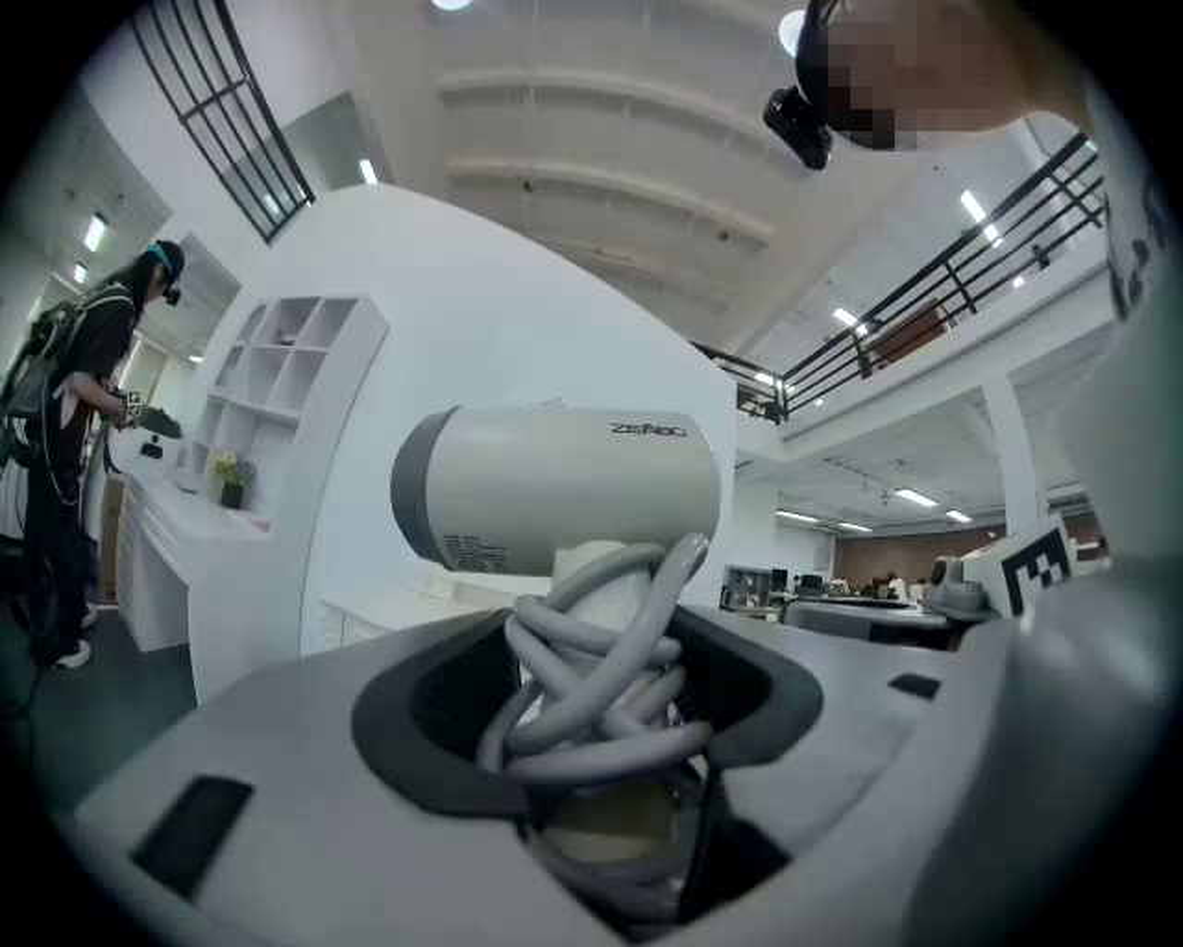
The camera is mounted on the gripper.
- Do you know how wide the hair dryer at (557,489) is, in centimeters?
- The span of the hair dryer at (557,489) from edge to edge is 5.8 cm.
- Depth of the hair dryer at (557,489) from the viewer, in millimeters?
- Seen from the camera, the hair dryer at (557,489) lies at a depth of 103 mm.
